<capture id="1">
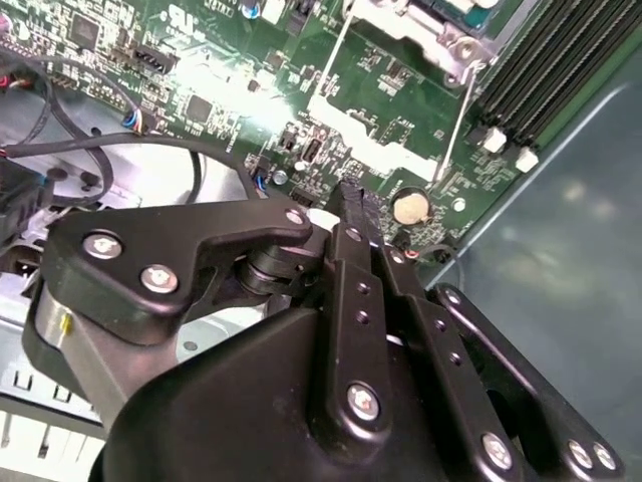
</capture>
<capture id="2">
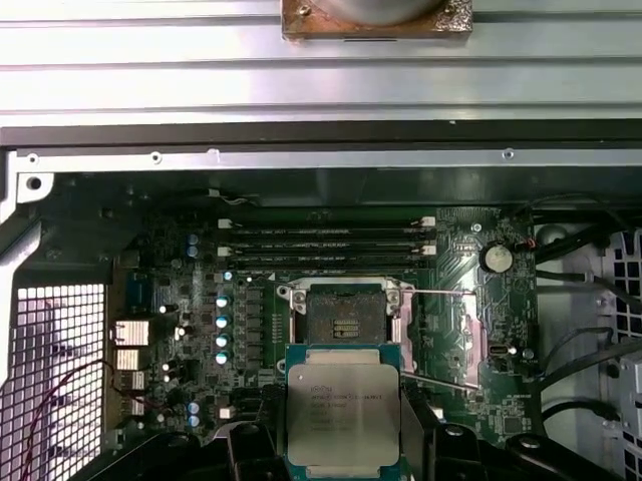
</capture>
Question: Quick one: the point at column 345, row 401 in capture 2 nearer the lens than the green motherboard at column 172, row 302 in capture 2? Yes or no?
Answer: yes

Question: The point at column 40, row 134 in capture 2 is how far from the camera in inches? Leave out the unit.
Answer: 6.2

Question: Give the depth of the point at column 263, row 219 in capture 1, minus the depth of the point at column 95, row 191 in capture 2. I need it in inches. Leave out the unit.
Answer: -3.8

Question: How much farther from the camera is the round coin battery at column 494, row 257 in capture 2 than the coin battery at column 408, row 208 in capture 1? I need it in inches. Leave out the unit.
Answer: 2.9

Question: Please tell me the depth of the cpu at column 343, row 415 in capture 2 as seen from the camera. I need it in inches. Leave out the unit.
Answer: 5.9

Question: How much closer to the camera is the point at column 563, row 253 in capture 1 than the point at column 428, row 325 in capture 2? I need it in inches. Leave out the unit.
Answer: 5.0

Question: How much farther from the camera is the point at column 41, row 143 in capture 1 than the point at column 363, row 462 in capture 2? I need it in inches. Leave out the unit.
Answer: 2.2

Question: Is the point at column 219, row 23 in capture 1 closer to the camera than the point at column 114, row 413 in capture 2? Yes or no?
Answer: yes

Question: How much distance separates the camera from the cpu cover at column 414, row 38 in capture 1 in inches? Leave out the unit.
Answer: 6.8

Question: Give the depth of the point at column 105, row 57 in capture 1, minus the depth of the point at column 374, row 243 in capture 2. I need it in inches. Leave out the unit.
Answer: -4.5

